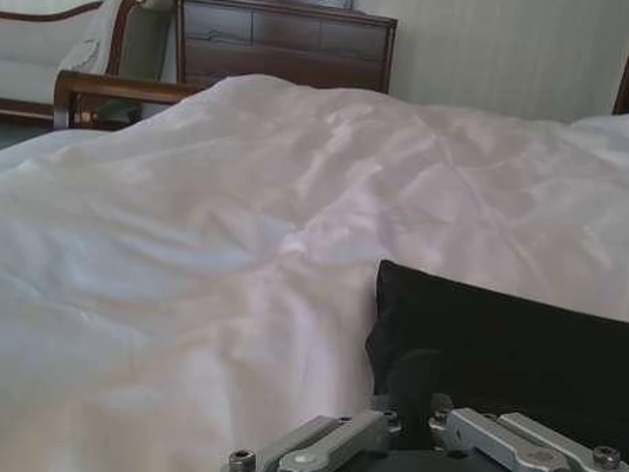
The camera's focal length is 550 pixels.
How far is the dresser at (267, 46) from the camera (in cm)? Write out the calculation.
Real size ~ 113.7 cm
Edges: (177, 37), (391, 59)
Size in the image = sqrt((391 - 177)**2 + (59 - 37)**2) = 215 px
Distance from the camera = focal length * real size / size in the image = 550 * 113.7 / 215 = 290.9 cm
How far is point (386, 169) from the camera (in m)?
0.70
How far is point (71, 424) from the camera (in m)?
0.25
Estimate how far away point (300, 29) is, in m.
2.88
